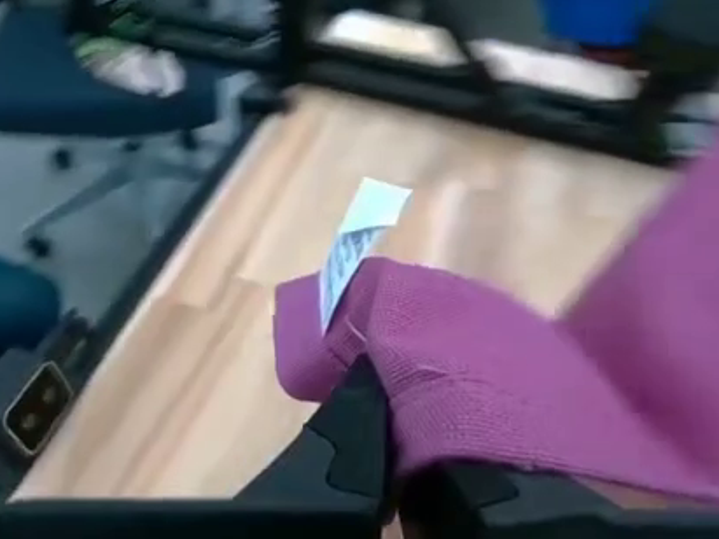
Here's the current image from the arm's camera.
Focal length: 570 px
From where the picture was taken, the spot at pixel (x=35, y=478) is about thirty centimetres away.
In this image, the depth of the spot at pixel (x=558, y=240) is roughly forty-seven centimetres.
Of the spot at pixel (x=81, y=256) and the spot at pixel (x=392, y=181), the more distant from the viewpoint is the spot at pixel (x=81, y=256).
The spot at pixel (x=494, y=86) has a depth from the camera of fifty-six centimetres.
